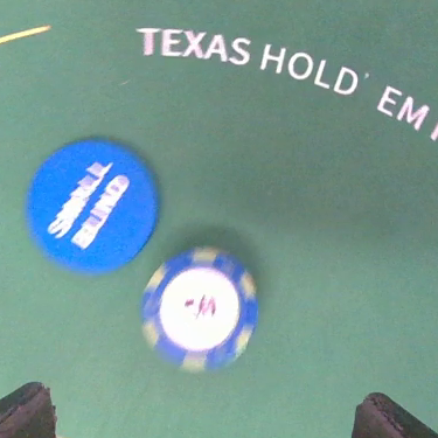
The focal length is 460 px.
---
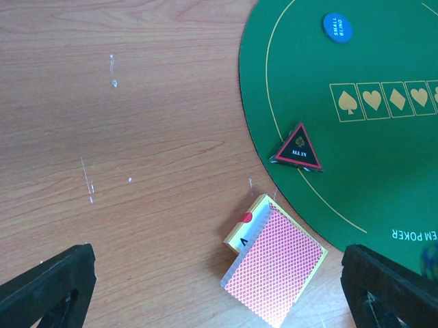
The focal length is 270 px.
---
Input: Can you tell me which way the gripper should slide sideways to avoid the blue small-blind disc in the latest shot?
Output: Left
